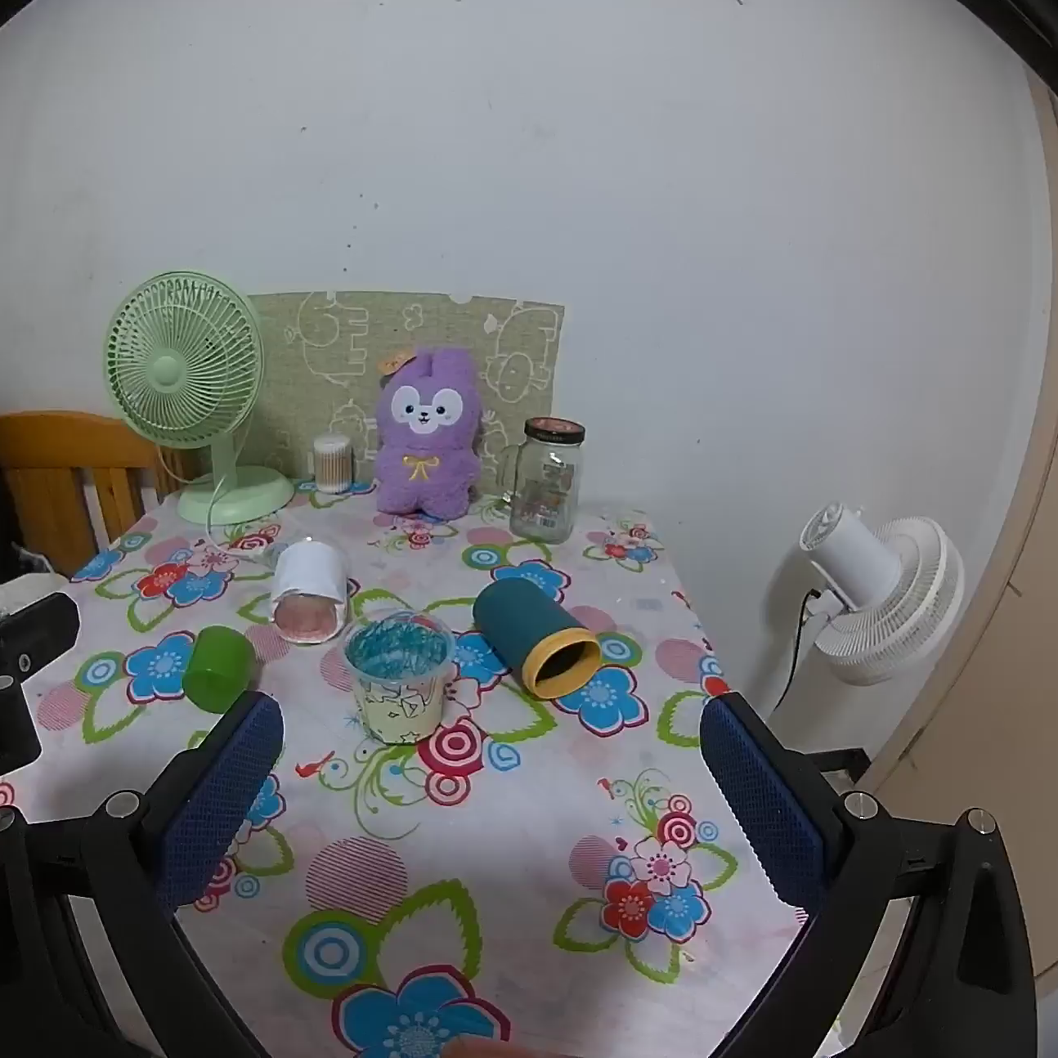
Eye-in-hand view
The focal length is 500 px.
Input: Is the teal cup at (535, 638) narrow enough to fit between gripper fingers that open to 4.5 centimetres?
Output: No
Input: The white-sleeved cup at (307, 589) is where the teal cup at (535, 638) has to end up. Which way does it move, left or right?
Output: Left
